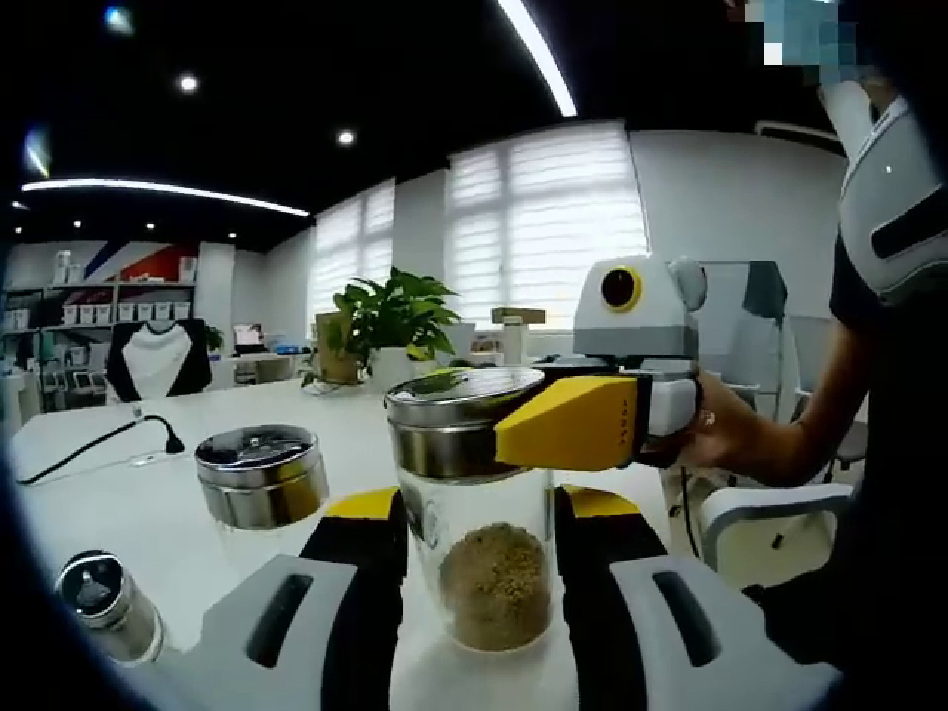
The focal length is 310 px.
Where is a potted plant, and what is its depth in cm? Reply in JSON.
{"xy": [396, 319], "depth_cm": 83.9}
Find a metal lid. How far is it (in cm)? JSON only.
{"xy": [479, 396], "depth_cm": 7.8}
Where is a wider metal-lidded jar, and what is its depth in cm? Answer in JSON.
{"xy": [479, 510], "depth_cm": 8.1}
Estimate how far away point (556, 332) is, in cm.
229.2
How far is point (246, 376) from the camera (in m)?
3.120
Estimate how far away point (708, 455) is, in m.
0.158
